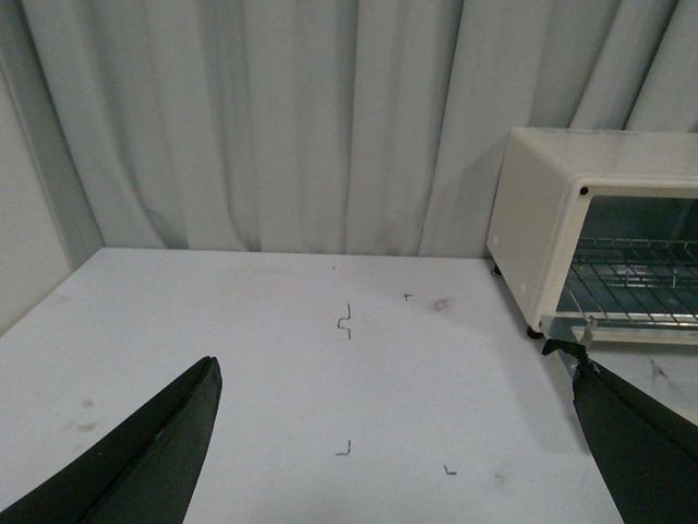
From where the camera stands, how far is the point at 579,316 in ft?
1.473

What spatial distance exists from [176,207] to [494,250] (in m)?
0.460

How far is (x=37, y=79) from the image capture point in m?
0.534

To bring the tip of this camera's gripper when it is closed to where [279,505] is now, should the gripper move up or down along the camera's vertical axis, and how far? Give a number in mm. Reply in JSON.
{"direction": "down", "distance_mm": 160}

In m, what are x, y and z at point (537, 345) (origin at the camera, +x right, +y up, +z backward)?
(0.217, -0.089, -0.498)

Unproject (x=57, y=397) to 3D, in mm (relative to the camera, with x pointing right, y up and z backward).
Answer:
(-283, -126, -419)

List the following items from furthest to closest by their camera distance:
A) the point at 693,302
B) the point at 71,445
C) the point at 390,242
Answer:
the point at 390,242 > the point at 693,302 > the point at 71,445

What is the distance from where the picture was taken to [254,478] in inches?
13.75

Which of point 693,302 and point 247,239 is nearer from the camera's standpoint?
point 693,302

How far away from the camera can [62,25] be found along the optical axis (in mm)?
503

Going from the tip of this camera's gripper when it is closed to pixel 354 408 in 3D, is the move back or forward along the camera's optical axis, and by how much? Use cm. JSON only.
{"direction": "forward", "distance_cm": 31.4}

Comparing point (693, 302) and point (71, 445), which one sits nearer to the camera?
point (71, 445)

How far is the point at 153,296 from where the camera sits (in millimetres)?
566

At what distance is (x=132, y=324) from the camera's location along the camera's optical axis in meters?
0.517

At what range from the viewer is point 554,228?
1.380 feet

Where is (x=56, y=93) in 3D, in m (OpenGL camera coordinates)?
(-0.372, 0.222, -0.548)

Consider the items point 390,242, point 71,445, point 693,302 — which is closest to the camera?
point 71,445

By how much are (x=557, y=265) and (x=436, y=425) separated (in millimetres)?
193

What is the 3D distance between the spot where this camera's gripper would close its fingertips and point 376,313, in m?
0.445

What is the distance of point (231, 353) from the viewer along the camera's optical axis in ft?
1.573

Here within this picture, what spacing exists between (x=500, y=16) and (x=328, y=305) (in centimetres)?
39.5

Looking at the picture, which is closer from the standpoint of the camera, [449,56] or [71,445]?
[71,445]

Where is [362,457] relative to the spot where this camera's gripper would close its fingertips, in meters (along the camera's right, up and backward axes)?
(0.003, -0.140, -0.267)

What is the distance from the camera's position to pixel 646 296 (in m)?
0.512

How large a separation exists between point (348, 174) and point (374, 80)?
0.418 ft

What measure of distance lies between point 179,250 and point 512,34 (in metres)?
0.542

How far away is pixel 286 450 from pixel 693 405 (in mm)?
390
